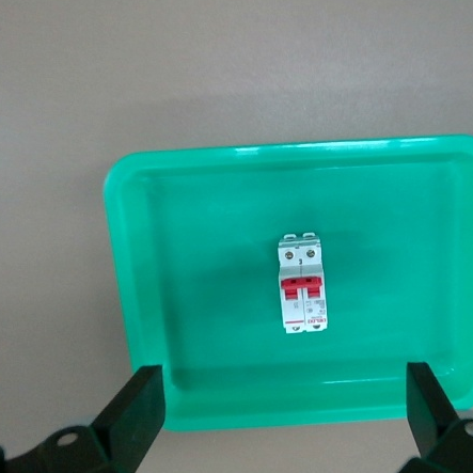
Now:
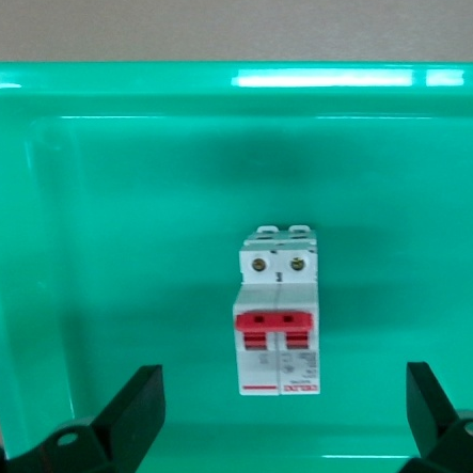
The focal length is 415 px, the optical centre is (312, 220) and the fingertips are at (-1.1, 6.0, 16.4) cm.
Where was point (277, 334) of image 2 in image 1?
[303, 289]
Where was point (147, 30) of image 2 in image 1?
[211, 129]
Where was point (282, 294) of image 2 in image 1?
[303, 270]
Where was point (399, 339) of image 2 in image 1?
[374, 298]
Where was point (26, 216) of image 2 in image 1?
[144, 237]
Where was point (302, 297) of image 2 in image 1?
[315, 271]
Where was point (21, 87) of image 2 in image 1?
[145, 165]
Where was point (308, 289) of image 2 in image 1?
[317, 267]
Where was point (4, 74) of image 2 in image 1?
[137, 159]
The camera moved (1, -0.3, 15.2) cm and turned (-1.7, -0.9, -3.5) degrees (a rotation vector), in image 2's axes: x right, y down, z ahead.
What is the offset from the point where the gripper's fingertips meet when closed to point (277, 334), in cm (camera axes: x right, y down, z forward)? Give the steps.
Same point in image 1: (303, 289)
Lens distortion: small
Without the rotation = (303, 289) rotated by (1.7, 0.9, 3.5) degrees = (306, 276)
Shift in y = 276 − 334 = -58 px
Pixels from centre = 276 − 220 = 56 px
Depth = (focal length × move down − pixels from centre × move ahead) ÷ shift = (415 × (-0.3) − 56 × 15.2) ÷ (-58) = (-124.5 − 851.2) ÷ (-58) = -975.7 ÷ (-58) = 16.8 cm
Right of the camera = (x − centre x) × depth ÷ focal length = (277 − 312) × 16.8 ÷ 415 = -1.4 cm
Down from the camera = (y − centre y) × depth ÷ focal length = (334 − 220) × 16.8 ÷ 415 = 4.6 cm
From the fingertips = (right, down, depth) − fingertips = (-1.4, 4.6, 16.8) − (-1.1, 6.0, 16.4) = (-0.3, -1.4, 0.4) cm
If I closed now, would that point be between the fingertips? maybe
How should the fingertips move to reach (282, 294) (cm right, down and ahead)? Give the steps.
Same point in image 1: (303, 270)
Lens distortion: small
Without the rotation = (303, 270) rotated by (1.7, 0.9, 3.5) degrees = (307, 257)
Shift in y = 257 − 294 = -37 px
Pixels from centre = 257 − 220 = 37 px
Depth = (focal length × move down − pixels from centre × move ahead) ÷ shift = (415 × (-0.3) − 37 × 15.2) ÷ (-37) = (-124.5 − 562.4) ÷ (-37) = -686.9 ÷ (-37) = 18.6 cm
Right of the camera = (x − centre x) × depth ÷ focal length = (282 − 312) × 18.6 ÷ 415 = -1.3 cm
Down from the camera = (y − centre y) × depth ÷ focal length = (294 − 220) × 18.6 ÷ 415 = 3.3 cm
From the fingertips = (right, down, depth) − fingertips = (-1.3, 3.3, 18.6) − (-1.1, 6.0, 16.4) = (-0.2, -2.7, 2.2) cm
If I closed now, would that point be between the fingertips? no
